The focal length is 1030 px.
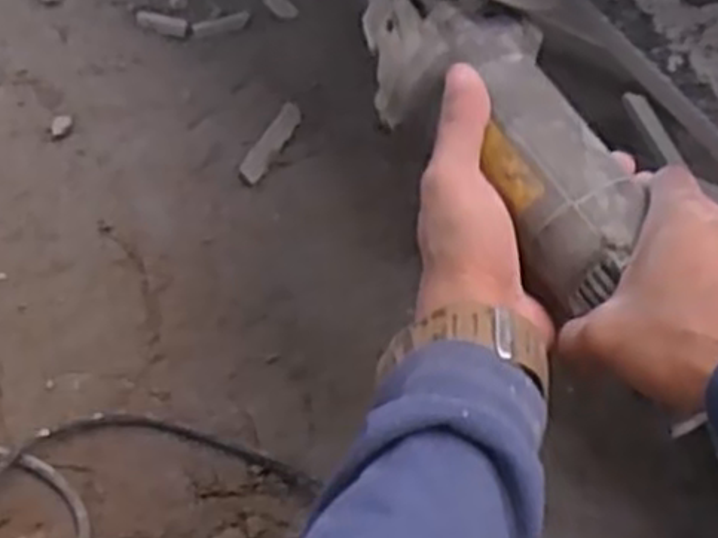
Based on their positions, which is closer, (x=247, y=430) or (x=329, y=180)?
(x=247, y=430)

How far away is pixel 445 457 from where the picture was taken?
352 mm

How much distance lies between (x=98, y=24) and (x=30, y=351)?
261 millimetres

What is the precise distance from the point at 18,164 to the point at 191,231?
138mm

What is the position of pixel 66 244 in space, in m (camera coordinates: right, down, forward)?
(-0.207, -0.017, 0.733)

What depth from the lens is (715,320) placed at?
0.368 m

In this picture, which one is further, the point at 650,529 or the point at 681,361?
the point at 650,529

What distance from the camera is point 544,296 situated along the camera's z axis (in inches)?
17.89

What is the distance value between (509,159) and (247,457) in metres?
0.319

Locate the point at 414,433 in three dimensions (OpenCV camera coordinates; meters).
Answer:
(0.019, 0.058, 0.361)

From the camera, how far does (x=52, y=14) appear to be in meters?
0.803

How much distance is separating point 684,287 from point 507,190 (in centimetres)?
9.6

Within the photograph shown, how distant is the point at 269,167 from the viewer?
2.463 ft

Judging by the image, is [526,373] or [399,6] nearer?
[526,373]

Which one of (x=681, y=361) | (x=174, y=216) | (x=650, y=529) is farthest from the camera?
(x=174, y=216)

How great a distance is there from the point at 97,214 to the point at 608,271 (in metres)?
0.429

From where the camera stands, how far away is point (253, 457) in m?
0.682

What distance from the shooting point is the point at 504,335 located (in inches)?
15.85

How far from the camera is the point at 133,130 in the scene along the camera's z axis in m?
0.769

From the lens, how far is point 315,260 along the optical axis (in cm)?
73.2

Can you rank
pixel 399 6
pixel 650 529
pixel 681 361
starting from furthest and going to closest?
pixel 650 529 > pixel 399 6 > pixel 681 361

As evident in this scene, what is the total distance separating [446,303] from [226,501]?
317mm

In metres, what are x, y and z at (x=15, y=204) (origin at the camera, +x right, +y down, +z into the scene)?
(-0.245, -0.046, 0.743)
